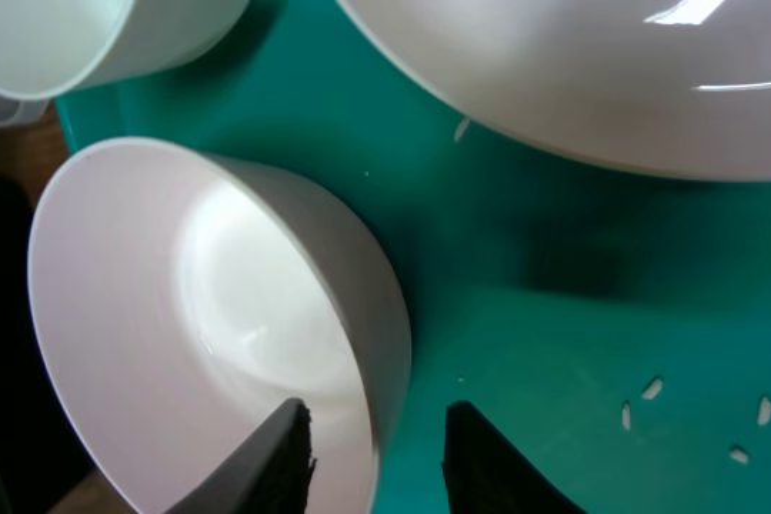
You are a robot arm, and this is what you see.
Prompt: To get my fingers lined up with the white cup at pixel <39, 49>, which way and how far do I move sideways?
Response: 3.9 in left

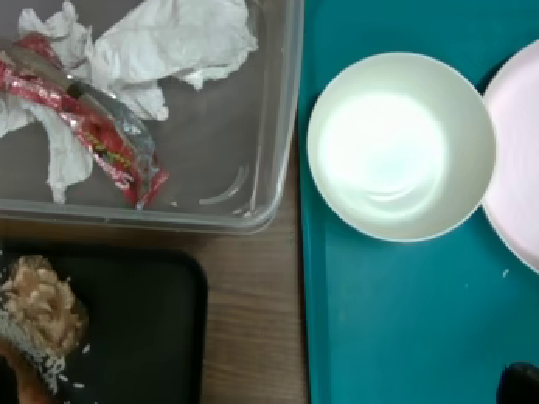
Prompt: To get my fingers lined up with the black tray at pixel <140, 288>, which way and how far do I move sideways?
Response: 3.2 in left

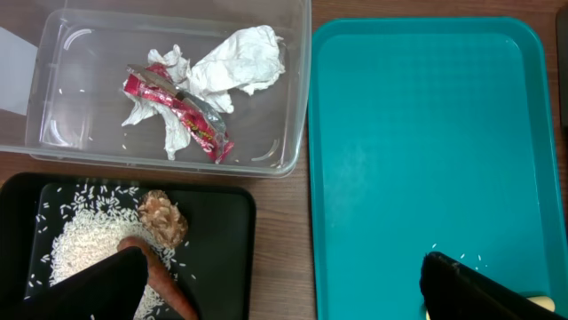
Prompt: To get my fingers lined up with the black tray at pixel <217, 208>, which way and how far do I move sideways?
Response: 3.2 in left

